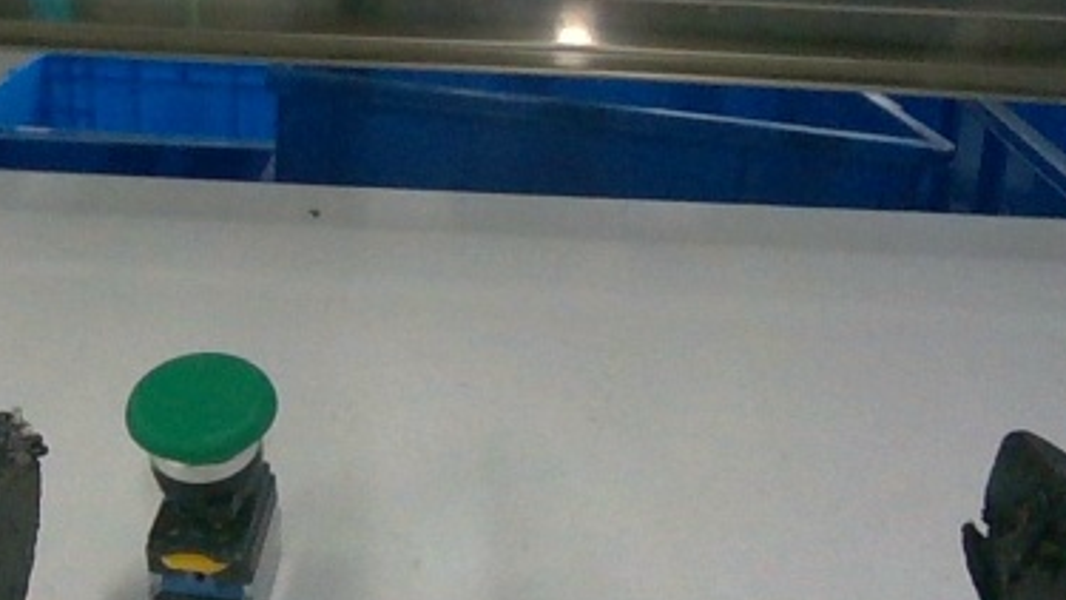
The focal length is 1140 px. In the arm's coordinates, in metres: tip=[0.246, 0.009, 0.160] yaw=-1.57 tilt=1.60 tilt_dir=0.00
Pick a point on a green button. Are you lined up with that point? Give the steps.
Green button: at (200, 473)
Going straight down, the gripper lands: below the picture
Gap right in the picture ≈ -0.059 m
Gap up in the picture ≈ 0.133 m
Picture right, in the arm's axes = (cos(yaw), sin(yaw)) = (cos(-1.57), sin(-1.57)) = (0.001, -1.000)
Picture up, in the arm's axes = (-sin(yaw), cos(yaw)) = (1.000, 0.001)
Move = gap right × picture right + gap up × picture up = -0.059 × (0.001, -1.000) + 0.133 × (1.000, 0.001) = (0.133, 0.059) m
New position = tip + move = (0.246, 0.009) + (0.133, 0.059) = (0.379, 0.068) m
Length of the move = √(0.133² + 0.059²) = 0.145 m
Lined up (within 0.02 m)? 0.145 ≥ 0.02, so no
